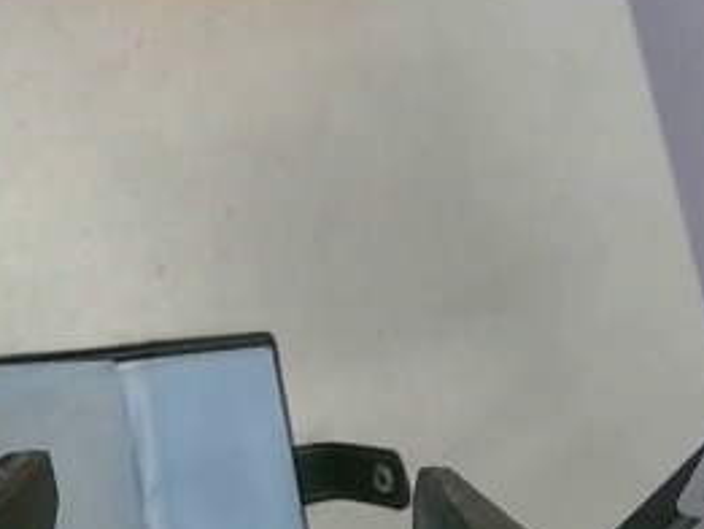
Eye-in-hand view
**Depth estimate for the point at (x=427, y=41), please. Round it. Use a full sentence.**
The point at (x=427, y=41) lies at roughly 51 cm from the camera.

**Is the point at (x=190, y=246) nearer to the point the photo was taken from than the point at (x=6, y=341)? (Y/N)**
N

**how far away is the point at (x=543, y=147) from the camera in this shot
Round it. Use a full sentence.**
The depth at the point at (x=543, y=147) is 58 cm.

**How far from the camera would you say the point at (x=454, y=165) is? Round it. Use a full sentence.**
In camera coordinates, the point at (x=454, y=165) has a depth of 50 cm.

**Estimate the true distance between the point at (x=454, y=165) and the point at (x=543, y=147). Round it. Use a full sentence.**
A straight line from the point at (x=454, y=165) to the point at (x=543, y=147) would be 10 cm long.

**Of the point at (x=457, y=192) and the point at (x=222, y=120), which one is farther from the camera? Use a full sentence.**
Checking the point at (x=222, y=120) against the point at (x=457, y=192), the farther from the camera turns out to be the point at (x=457, y=192).

